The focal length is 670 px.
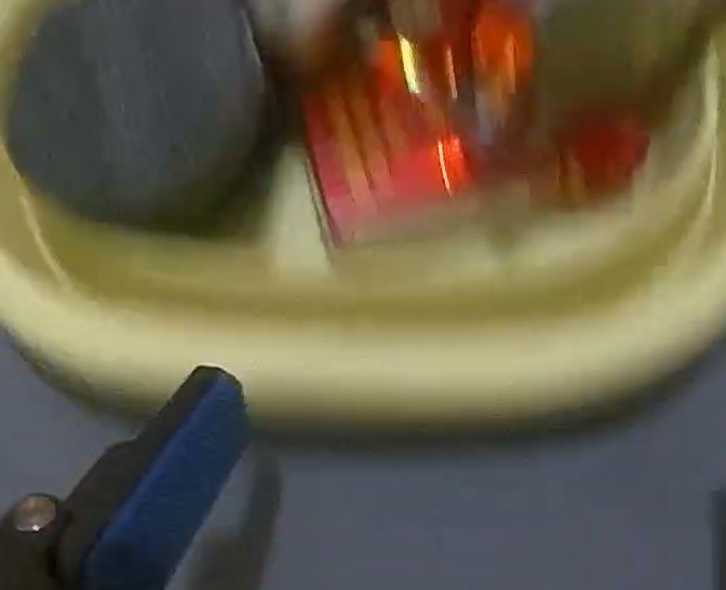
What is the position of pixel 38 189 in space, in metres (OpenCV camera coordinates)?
(-0.086, -0.023, 0.158)

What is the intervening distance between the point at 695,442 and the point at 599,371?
6.4 centimetres

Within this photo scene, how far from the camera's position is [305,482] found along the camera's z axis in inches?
6.76

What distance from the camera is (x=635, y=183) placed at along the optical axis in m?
0.164

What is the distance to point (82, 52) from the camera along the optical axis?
159 millimetres

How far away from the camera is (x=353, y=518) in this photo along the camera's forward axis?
16.7cm

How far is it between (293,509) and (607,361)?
3.61 inches

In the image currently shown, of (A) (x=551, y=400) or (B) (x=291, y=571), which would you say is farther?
(B) (x=291, y=571)

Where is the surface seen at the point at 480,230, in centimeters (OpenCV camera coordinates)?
(3.0, -1.6, 16.5)

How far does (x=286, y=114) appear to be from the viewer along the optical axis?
18.3 centimetres

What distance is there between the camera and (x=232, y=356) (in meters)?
0.134

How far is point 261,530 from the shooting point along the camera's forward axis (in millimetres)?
167

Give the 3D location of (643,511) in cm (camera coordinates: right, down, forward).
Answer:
(7.0, 6.0, 15.9)

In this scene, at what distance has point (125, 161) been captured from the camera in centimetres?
15.5

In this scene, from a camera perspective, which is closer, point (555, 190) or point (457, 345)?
point (457, 345)

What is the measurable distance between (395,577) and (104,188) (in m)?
0.118

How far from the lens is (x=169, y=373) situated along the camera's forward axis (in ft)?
0.444

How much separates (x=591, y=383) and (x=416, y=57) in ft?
0.304

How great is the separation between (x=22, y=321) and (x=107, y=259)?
3.1 cm

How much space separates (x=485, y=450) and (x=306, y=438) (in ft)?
0.155
